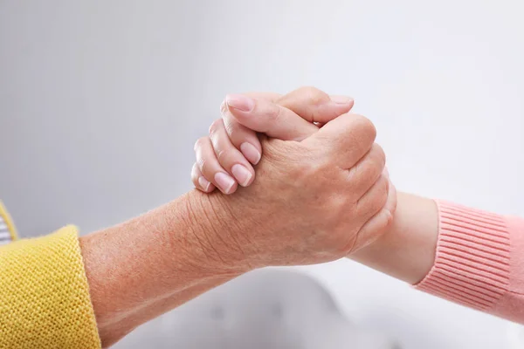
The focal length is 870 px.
What's the minimum gripper opening that fits around the pink ribbed cuff at (x=469, y=257)?
=> 73 mm
How far away from the viewer does the pink ribbed cuff at (x=469, y=257) sit?
=> 649 mm
